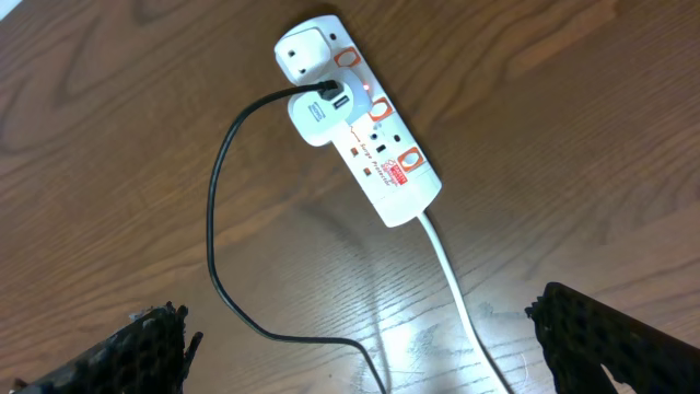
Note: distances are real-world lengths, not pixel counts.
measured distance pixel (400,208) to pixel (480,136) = 4 inches
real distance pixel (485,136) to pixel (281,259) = 10 inches
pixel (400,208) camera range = 13 inches
